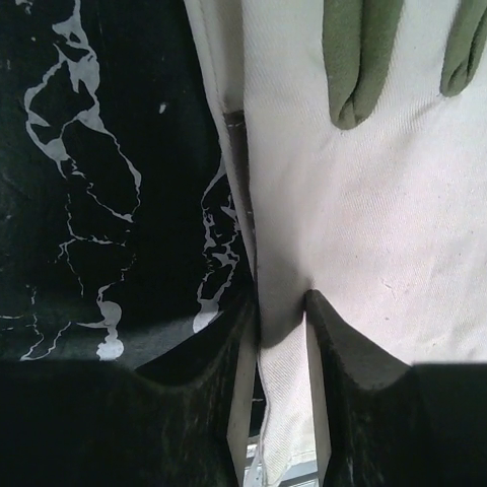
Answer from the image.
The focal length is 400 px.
sideways alignment to the fabric at <359, 27> (cm) = right: 2.2
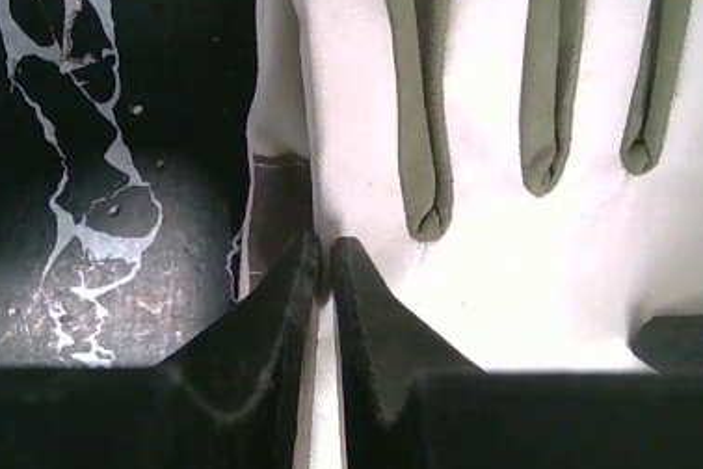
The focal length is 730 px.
sideways alignment to the glove at <521, 79> (cm) = right: 4.5
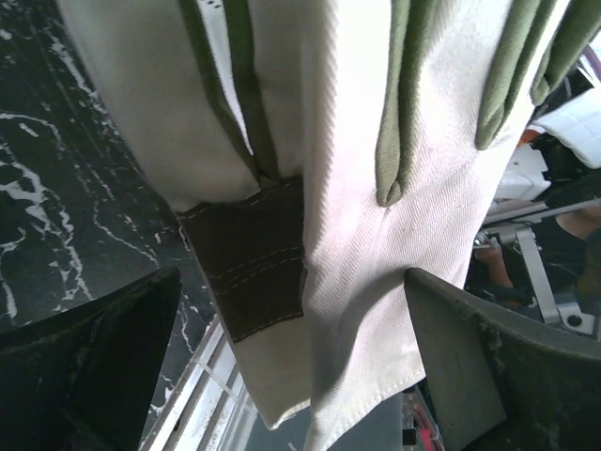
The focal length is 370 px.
sideways alignment to the fabric at <331, 237> (cm) = right: 1.1
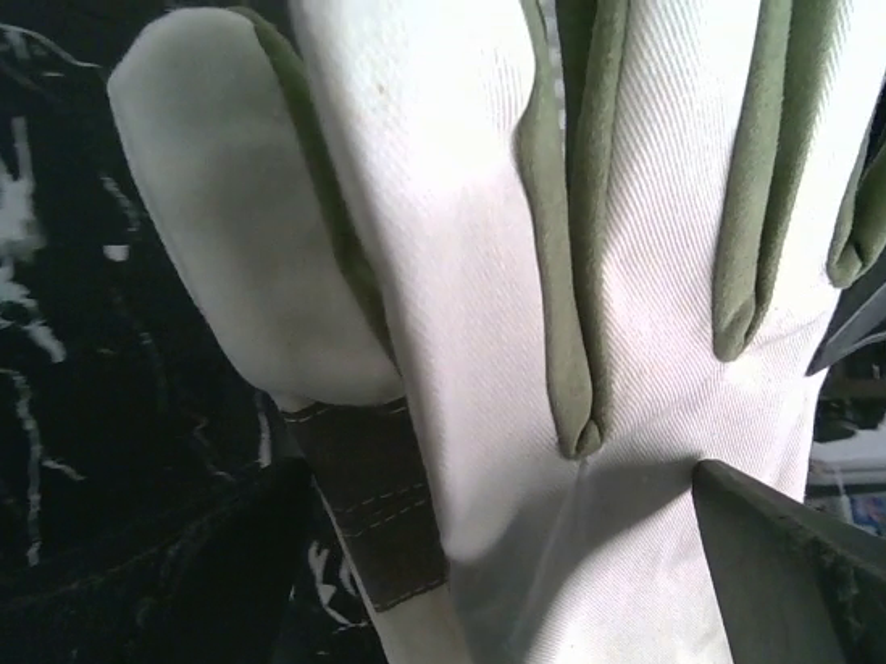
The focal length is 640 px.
sideways alignment to the fabric at <220, 162> (cm) = left: 4.1
